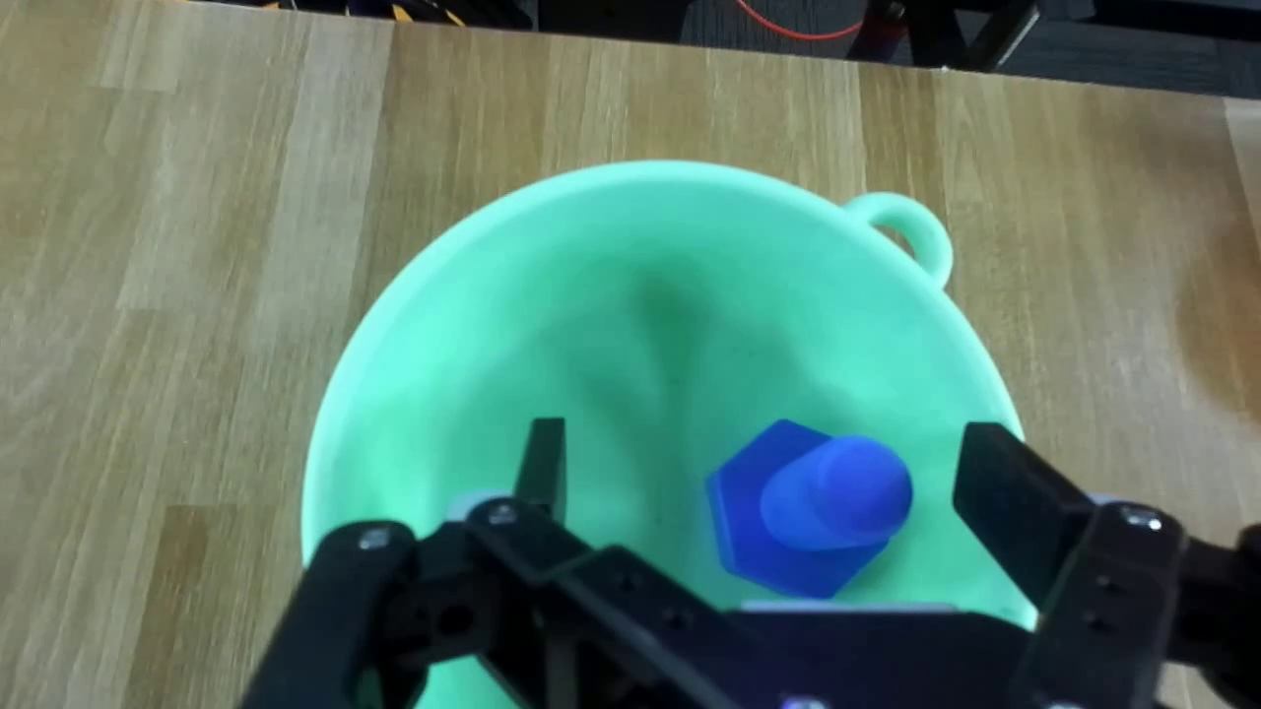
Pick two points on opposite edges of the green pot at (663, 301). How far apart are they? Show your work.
Actual span ~ 14.7 cm
Opposite edges: (348, 345), (1017, 418)
Apparent span = sqrt((1017 - 348)**2 + (418 - 345)**2) = 673 px
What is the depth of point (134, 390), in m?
0.203
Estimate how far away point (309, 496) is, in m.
0.154
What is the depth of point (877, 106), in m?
0.252
